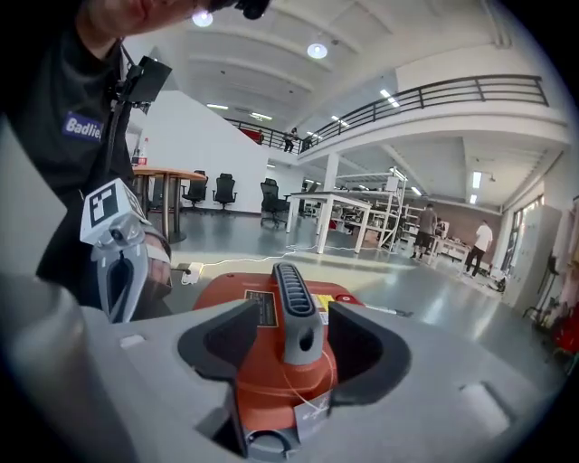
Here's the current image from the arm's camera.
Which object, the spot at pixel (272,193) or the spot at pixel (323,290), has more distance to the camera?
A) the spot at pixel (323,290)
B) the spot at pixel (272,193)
B

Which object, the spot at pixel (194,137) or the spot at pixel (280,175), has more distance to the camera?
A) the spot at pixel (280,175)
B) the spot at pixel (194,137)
A

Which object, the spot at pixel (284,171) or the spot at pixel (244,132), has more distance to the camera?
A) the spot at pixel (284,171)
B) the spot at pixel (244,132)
A

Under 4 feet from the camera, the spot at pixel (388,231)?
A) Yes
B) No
B

